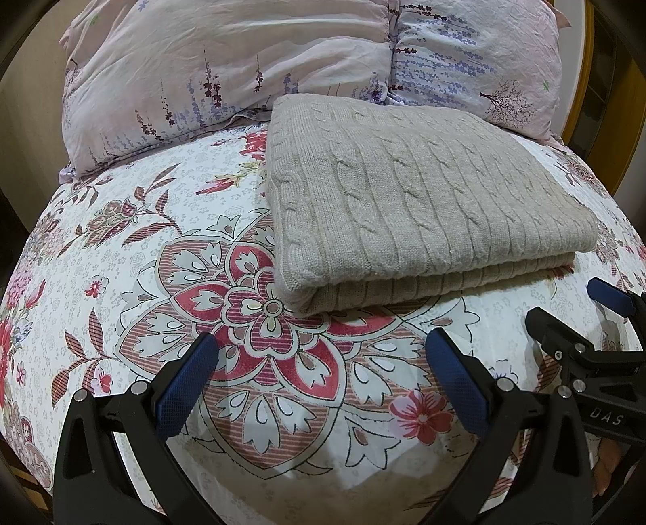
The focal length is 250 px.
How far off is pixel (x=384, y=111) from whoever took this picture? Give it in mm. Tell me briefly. Approximately 178 mm.
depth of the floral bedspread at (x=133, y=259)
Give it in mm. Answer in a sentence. It's about 146 mm away.
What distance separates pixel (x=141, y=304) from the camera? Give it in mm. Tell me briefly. Somewhere near 123 mm.
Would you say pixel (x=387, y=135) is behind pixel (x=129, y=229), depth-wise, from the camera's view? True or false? false
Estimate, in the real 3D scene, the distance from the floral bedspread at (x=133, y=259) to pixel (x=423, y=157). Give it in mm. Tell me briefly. Just about 202 mm.
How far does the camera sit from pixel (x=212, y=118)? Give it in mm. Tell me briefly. Close to 249 mm.
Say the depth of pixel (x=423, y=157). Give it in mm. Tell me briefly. 116 mm.
